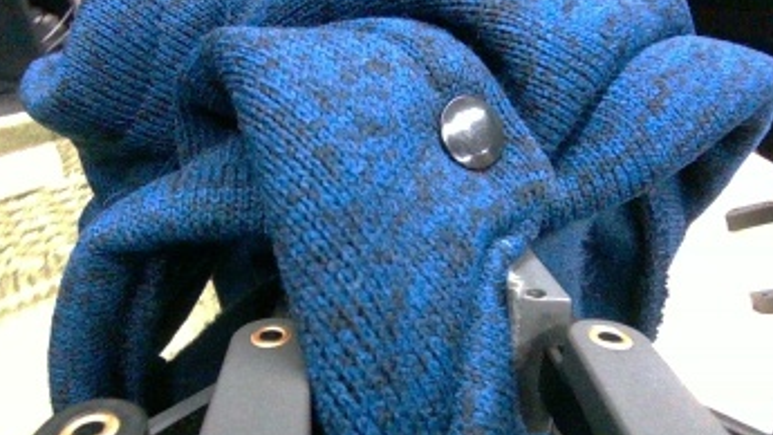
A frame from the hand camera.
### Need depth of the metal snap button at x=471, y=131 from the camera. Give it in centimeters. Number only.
7.9

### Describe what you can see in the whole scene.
A bunched-up blue knitted garment with a shiny snap fills most of the view, with part of it between the grey jaws of my gripper. Behind it, there is a pale woven-looking surface on the left and a bright white area with a couple of dark pieces on the right.

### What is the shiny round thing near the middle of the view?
A metal snap button

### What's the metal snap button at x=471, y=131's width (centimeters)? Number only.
1.2

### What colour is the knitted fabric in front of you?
Blue with dark flecks

